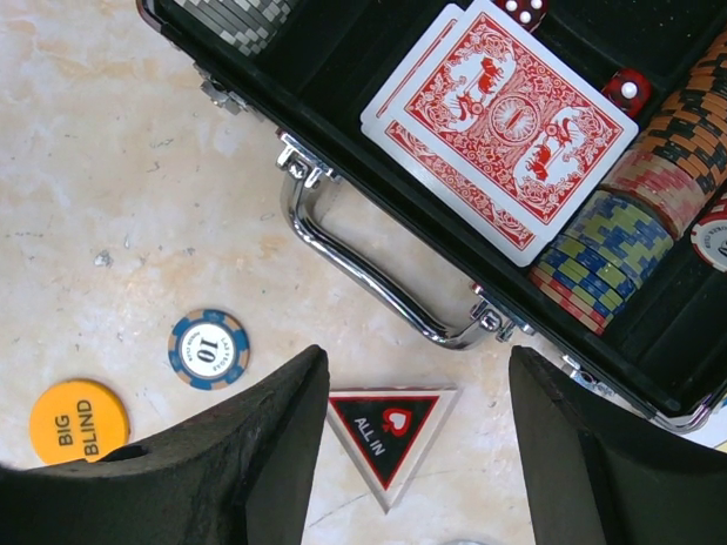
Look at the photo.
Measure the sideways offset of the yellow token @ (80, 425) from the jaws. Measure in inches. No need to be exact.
Estimate: 7 in to the left.
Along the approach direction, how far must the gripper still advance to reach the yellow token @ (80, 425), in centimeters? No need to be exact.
3 cm ahead.
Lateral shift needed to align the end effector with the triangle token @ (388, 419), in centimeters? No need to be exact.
Around 2 cm to the left.
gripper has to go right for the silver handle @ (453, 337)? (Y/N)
Y
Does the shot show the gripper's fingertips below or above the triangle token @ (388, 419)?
The gripper's fingertips appear above the triangle token @ (388, 419) in the shot.
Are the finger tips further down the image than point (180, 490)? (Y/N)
N.
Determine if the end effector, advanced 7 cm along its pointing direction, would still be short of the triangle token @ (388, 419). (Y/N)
N
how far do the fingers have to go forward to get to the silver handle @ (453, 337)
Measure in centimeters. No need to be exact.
5 cm along the approach axis.
